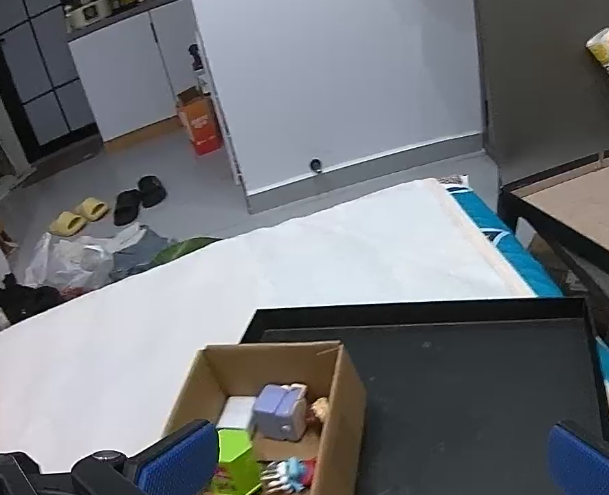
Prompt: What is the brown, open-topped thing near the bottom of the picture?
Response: It is a cardboard box with small items inside.

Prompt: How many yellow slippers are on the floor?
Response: There are two yellow slippers.

Prompt: The spot at (342,47) or the spot at (236,438): which one is nearer the camera?
Response: the spot at (236,438)

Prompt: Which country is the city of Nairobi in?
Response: Kenya

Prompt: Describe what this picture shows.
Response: A gripper's blue-padded fingers are over a bed with an open box of small items and a black tray on it, in a room with slippers and bags on the floor.

